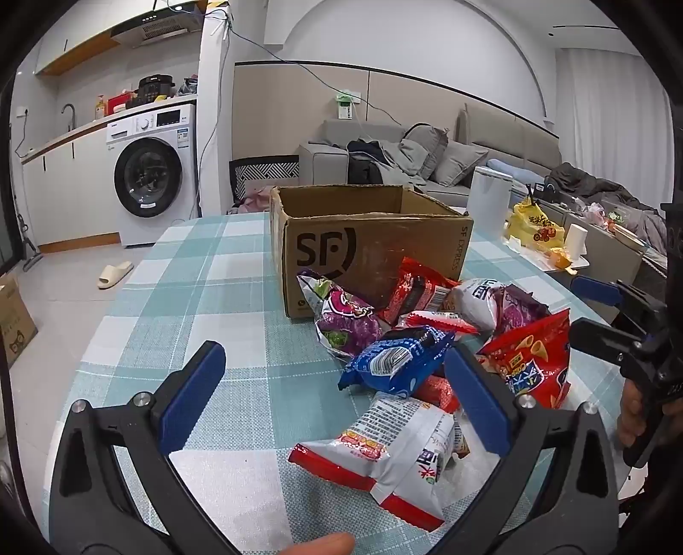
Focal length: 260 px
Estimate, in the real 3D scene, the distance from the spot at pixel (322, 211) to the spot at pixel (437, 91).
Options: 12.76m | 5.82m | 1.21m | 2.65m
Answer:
2.65m
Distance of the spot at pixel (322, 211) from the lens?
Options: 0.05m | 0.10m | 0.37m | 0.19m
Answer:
0.37m
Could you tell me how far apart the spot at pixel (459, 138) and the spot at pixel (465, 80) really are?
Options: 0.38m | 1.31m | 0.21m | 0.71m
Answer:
0.71m
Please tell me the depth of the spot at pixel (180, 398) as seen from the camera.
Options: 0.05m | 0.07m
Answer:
0.07m
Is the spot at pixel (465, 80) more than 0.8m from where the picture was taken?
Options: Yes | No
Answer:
Yes
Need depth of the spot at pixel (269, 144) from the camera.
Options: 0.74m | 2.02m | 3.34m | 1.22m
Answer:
2.02m
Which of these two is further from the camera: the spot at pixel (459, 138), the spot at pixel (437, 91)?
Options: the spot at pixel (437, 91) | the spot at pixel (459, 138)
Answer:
the spot at pixel (459, 138)
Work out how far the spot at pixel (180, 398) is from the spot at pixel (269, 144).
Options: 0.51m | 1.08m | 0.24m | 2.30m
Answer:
2.30m
